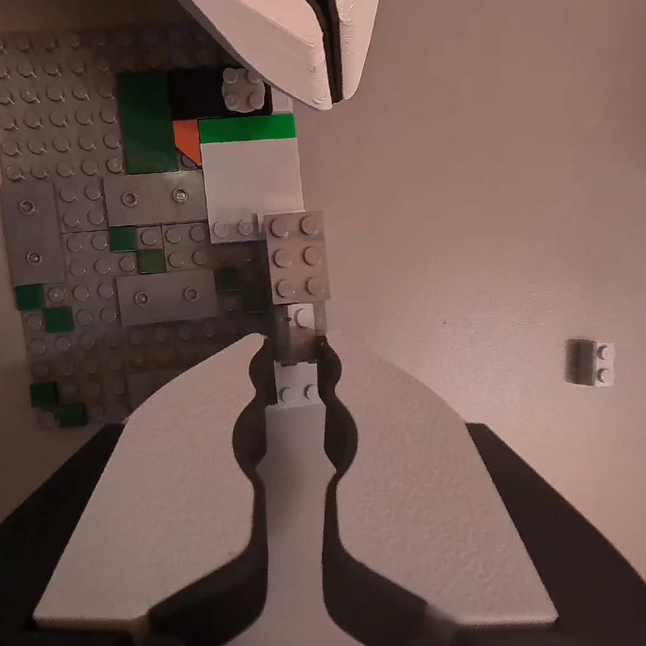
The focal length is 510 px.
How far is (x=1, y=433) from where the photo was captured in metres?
0.166

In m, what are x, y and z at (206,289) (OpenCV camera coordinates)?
(-0.039, -0.010, 0.173)

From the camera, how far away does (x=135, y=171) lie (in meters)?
0.172

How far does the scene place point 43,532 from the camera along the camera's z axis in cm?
7.0

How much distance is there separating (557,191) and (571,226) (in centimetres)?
1.4

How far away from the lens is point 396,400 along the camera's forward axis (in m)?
0.102

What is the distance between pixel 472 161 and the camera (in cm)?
19.4

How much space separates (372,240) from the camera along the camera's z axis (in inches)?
7.38

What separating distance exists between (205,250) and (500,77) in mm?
122

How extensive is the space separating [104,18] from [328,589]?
0.188 meters

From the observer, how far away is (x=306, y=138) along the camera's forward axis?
18.6 centimetres

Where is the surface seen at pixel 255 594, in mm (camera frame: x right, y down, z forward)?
(-10, 40, 72)

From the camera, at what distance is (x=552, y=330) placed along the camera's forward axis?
19.6 cm

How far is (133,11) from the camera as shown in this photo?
0.583ft

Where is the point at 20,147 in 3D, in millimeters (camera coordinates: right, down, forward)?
(-99, -56, 169)
